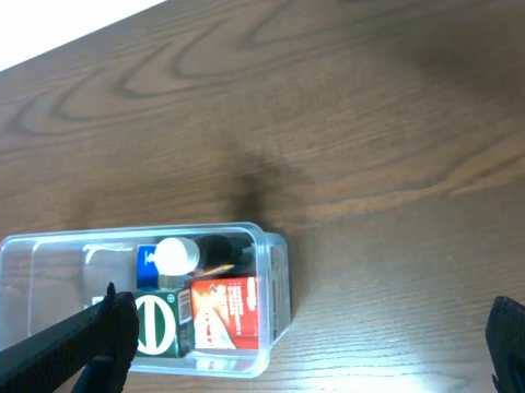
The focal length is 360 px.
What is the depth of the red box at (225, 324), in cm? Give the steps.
Actual span ≈ 6.6 cm
Opposite edges: (223, 279), (227, 349)
Apparent span = √((227 − 223)² + (349 − 279)²) = 70 px
Depth = focal length × actual span / apparent span = 360 × 6.6 / 70 = 33.9 cm
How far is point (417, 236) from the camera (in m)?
0.364
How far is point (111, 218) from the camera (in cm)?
47.0
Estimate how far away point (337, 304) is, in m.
0.379
